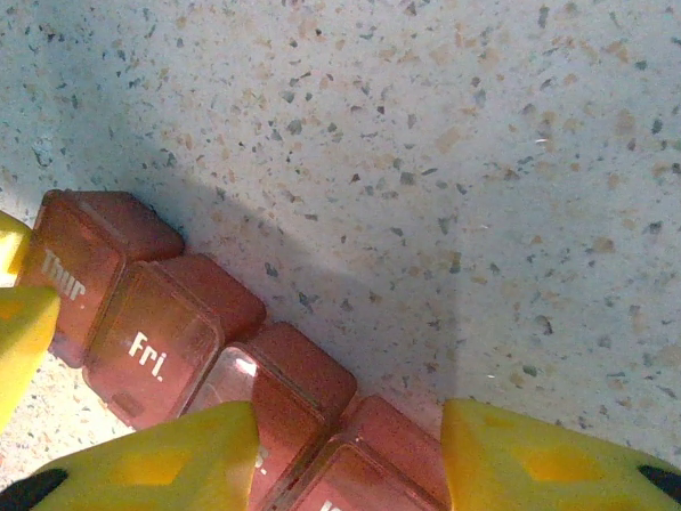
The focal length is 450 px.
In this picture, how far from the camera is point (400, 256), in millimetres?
That's 100 millimetres.
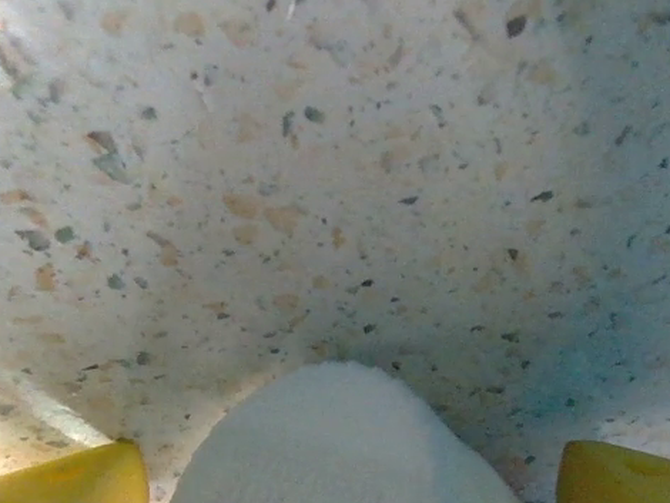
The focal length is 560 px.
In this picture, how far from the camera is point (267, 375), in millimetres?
That's 83 millimetres.
